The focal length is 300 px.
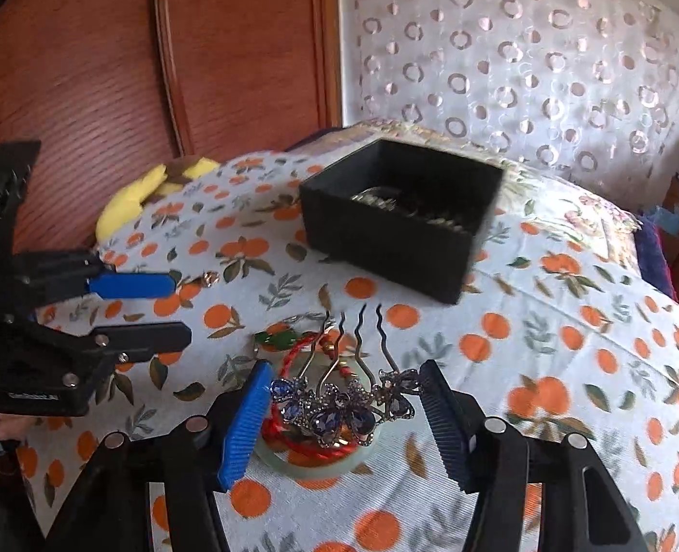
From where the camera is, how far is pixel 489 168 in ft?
0.729

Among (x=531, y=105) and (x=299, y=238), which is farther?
(x=531, y=105)

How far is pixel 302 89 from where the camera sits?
1.069 metres

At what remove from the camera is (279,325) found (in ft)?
0.607

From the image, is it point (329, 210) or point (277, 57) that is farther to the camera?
point (277, 57)

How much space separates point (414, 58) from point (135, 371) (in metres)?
2.199

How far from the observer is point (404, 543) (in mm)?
89

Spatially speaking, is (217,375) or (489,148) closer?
(217,375)

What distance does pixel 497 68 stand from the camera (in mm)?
1326

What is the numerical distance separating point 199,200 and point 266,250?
159 millimetres

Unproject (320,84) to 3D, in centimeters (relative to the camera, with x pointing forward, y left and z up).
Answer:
(113.7, 8.9, 85.8)

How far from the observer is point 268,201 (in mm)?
305

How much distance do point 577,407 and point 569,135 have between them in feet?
6.541

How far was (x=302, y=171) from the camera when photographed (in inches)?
14.02

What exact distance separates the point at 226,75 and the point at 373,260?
3.097 feet

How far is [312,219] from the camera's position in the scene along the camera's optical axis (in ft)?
0.705

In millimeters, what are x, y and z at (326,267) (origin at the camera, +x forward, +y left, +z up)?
(222, 10, 6)

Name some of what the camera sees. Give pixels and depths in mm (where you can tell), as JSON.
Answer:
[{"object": "box", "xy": [405, 227], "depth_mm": 169}, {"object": "wooden headboard", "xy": [106, 63]}, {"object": "pale jade bangle", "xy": [299, 464]}, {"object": "red cord bracelet", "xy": [294, 358]}, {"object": "jewelled hair comb", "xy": [347, 401], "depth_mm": 103}]
